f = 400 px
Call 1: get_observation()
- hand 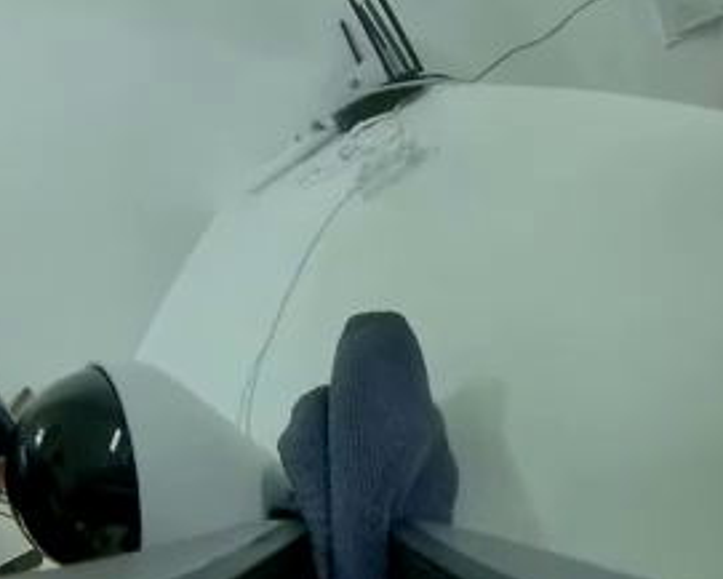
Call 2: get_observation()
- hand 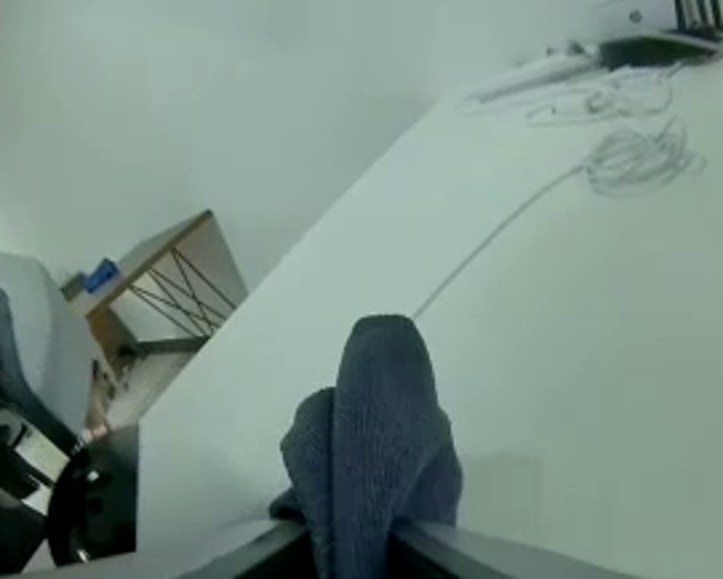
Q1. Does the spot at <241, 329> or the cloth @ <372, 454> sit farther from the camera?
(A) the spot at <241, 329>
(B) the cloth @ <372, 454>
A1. (A) the spot at <241, 329>

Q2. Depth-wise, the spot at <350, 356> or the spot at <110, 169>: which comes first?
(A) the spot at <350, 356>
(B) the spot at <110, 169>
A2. (A) the spot at <350, 356>

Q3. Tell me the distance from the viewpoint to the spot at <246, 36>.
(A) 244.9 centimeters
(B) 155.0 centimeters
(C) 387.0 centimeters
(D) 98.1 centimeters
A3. (D) 98.1 centimeters

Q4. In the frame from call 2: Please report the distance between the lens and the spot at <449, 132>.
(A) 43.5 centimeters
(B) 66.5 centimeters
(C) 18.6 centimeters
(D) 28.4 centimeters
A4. (B) 66.5 centimeters

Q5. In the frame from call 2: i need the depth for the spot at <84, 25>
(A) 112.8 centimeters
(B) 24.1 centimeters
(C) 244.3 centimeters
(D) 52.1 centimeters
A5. (A) 112.8 centimeters

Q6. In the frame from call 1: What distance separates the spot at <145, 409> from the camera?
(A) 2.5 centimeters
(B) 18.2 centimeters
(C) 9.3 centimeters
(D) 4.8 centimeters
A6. (C) 9.3 centimeters

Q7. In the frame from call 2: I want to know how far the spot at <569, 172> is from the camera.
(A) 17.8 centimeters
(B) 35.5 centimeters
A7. (B) 35.5 centimeters

